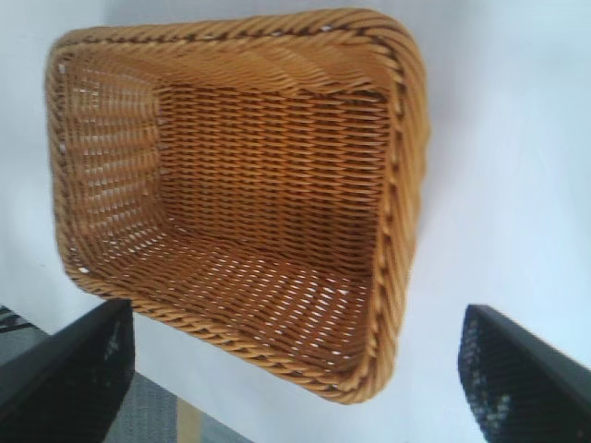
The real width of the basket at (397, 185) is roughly 0.187 metres.
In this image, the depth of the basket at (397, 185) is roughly 0.198 metres.
